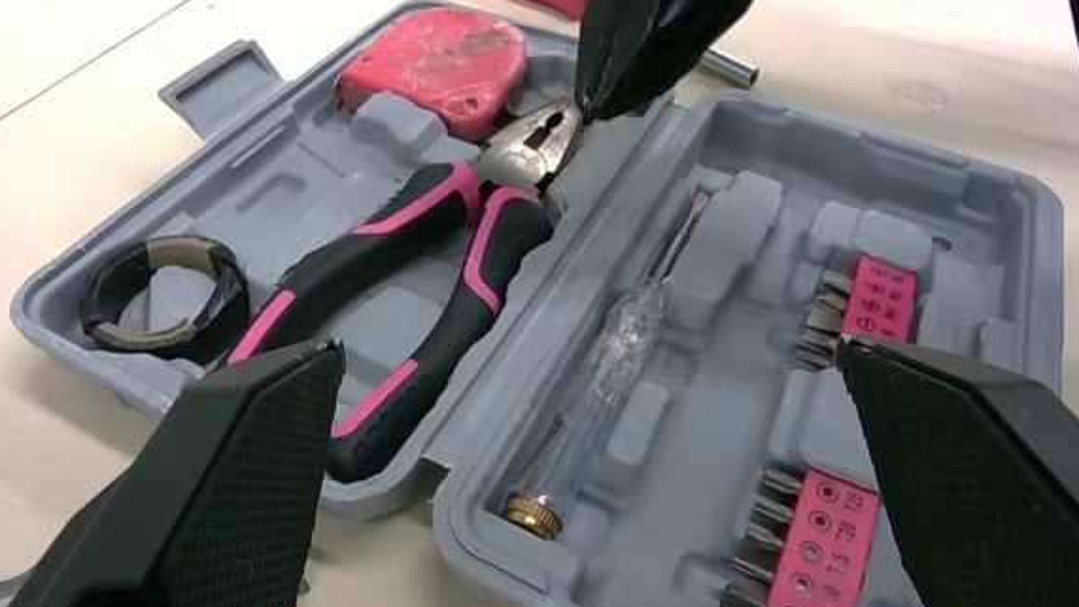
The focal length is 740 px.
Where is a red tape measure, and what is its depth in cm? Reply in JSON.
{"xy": [441, 53], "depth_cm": 27.0}
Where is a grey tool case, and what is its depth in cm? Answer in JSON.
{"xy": [983, 222], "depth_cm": 23.5}
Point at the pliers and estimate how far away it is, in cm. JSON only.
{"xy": [484, 265], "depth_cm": 20.3}
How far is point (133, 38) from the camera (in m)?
0.331
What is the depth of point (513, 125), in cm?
24.9
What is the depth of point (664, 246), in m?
0.217
